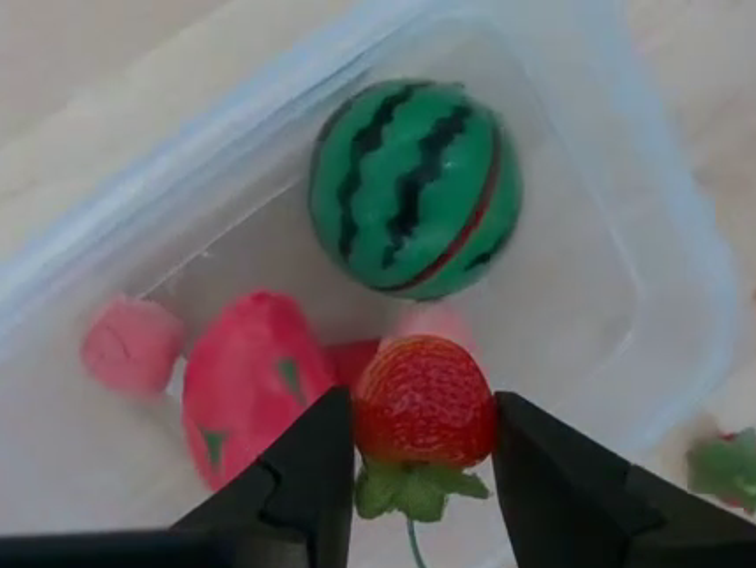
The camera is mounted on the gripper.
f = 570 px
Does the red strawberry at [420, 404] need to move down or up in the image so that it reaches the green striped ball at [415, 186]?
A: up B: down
A
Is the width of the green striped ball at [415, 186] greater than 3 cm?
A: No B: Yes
B
